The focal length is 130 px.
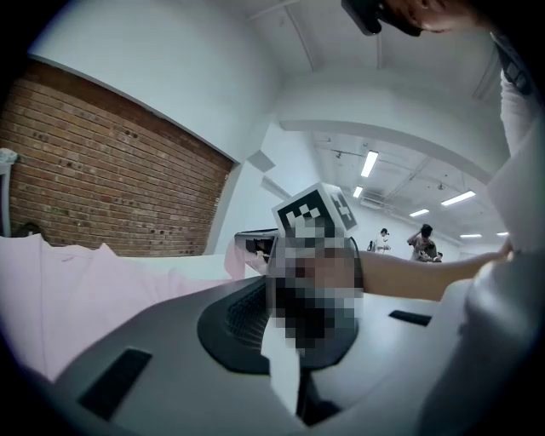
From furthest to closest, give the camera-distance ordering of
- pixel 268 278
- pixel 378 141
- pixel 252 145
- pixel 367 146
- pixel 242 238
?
pixel 367 146 → pixel 378 141 → pixel 252 145 → pixel 242 238 → pixel 268 278

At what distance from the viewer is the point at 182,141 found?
95.3 centimetres

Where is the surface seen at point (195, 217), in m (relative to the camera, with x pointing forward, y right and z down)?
(1.326, -0.872, 0.045)

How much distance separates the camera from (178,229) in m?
1.19

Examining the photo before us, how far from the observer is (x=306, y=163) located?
3.20 m

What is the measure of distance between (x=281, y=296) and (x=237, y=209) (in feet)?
5.10

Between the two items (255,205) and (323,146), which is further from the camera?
(323,146)

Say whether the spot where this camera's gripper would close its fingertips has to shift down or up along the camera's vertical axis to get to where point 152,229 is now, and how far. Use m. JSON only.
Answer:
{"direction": "down", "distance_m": 0.098}

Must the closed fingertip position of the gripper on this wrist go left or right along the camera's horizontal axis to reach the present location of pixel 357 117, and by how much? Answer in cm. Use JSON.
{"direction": "right", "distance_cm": 86.2}

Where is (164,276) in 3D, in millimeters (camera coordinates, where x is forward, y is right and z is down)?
(248, -270, 158)

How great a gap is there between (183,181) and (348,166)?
14.233 ft

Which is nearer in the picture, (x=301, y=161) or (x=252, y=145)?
(x=252, y=145)

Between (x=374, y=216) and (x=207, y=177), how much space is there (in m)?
6.06

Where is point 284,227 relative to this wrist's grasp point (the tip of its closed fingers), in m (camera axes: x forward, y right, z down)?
(0.032, 0.006, -0.038)

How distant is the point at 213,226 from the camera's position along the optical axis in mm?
1531

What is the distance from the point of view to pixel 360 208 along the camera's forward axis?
16.180 ft

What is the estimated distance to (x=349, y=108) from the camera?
103.4cm

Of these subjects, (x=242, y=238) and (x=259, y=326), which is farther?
(x=242, y=238)

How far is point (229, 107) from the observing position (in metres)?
1.07

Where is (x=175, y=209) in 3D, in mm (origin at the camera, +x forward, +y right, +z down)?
(1110, -968, -45)

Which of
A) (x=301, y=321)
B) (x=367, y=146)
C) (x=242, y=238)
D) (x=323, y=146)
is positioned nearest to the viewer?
(x=301, y=321)

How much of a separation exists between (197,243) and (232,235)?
1.483 ft

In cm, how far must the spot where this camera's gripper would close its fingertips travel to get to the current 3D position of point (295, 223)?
5.2

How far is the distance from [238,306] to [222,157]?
1594 millimetres

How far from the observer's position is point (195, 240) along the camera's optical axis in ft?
4.58

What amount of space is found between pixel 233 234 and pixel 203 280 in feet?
4.50

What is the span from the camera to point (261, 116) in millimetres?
1429
